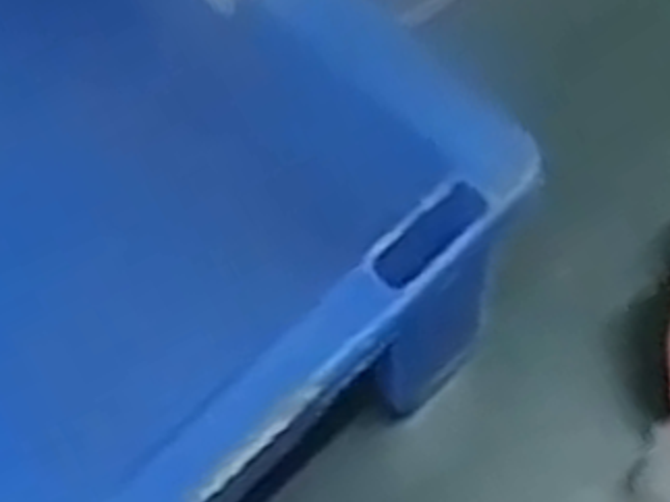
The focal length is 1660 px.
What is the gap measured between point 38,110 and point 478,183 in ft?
0.474

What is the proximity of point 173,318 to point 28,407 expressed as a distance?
0.039 metres

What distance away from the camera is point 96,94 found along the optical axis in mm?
383

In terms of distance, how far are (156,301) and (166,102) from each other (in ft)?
0.152

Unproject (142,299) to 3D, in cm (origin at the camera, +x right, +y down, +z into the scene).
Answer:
(-4.5, 1.1, 38.9)

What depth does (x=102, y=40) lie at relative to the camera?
14.97 inches

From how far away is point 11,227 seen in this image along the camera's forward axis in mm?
388

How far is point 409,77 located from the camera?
0.939 feet

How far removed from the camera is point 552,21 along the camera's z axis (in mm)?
348

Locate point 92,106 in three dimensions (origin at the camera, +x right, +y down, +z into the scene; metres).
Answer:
(-0.055, -0.033, 0.384)

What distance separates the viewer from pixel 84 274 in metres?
0.388

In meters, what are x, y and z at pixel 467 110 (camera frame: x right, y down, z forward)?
(0.023, -0.024, 0.284)

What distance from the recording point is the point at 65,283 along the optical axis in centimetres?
38.9

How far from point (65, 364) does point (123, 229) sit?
34 millimetres

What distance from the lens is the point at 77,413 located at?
0.386 m

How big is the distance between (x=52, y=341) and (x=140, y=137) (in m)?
0.052

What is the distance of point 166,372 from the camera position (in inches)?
15.31
